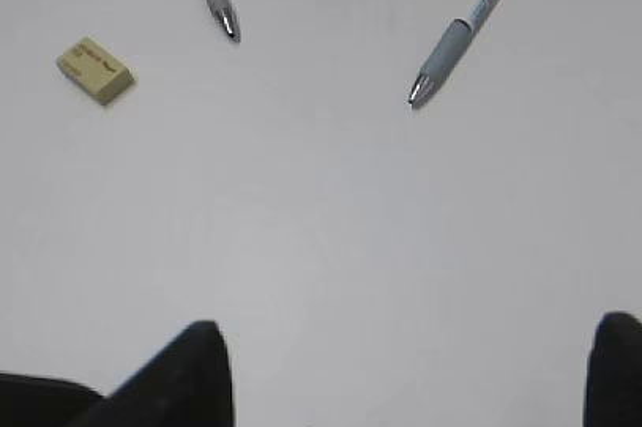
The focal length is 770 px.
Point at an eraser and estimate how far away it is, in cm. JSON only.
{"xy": [89, 63], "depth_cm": 38.8}
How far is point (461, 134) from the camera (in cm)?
37.9
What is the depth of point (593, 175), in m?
0.37
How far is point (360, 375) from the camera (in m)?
0.33
